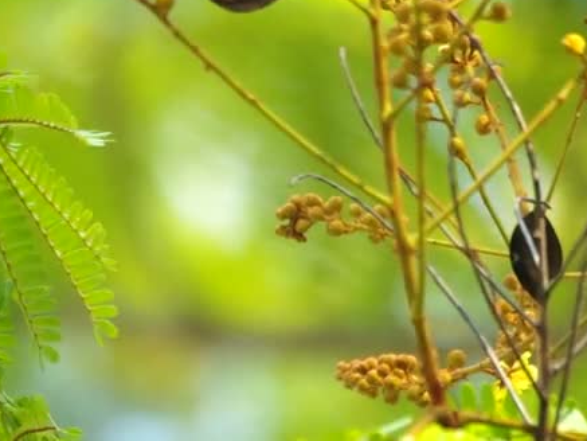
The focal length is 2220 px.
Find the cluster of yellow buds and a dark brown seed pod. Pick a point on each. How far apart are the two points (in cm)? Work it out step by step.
Cluster of yellow buds: at (395, 375), depth: about 102.6 cm
Dark brown seed pod: at (527, 257), depth: about 102.4 cm
Difference in the image plane: about 8.2 cm
Depth difference = 102.6 - 102.4 = 0.2 cm
Straight-line distance = sqrt(difference in the image plane^2 + depth difference^2) = sqrt(8.2^2 + 0.2^2) = 8.2 cm
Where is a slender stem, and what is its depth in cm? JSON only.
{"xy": [507, 152], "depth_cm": 91.6}
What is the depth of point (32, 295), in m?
1.208
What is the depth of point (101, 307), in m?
1.210
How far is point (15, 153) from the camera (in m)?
1.202
